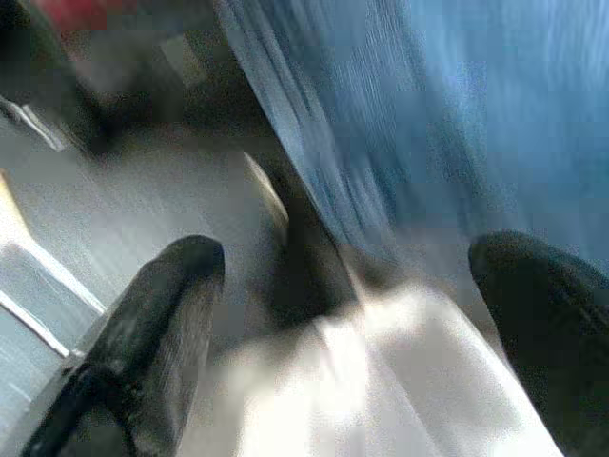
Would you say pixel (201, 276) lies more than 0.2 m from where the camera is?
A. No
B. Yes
A
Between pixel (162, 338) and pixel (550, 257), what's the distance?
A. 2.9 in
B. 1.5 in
A
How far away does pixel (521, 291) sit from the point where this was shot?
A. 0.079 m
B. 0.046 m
A
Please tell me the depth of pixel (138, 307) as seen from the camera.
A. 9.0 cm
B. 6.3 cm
B
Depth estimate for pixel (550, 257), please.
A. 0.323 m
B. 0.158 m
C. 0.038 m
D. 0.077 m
D
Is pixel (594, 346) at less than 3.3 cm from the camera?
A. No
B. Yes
A
